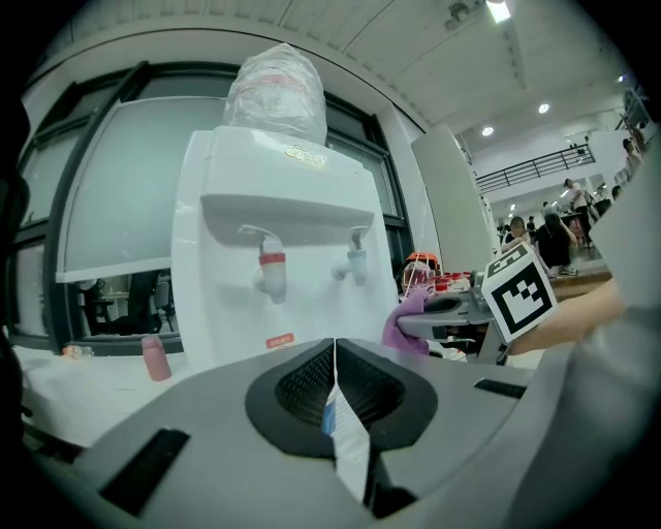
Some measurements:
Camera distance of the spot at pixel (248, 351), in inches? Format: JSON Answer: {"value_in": 6.0}
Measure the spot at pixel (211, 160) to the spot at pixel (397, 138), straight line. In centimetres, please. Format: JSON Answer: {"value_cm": 195.9}
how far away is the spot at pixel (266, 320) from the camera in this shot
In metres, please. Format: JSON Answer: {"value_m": 0.169}
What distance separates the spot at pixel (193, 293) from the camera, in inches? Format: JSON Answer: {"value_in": 4.3}
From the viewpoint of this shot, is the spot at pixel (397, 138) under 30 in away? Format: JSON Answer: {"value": false}
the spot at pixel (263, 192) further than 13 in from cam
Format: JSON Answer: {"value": false}
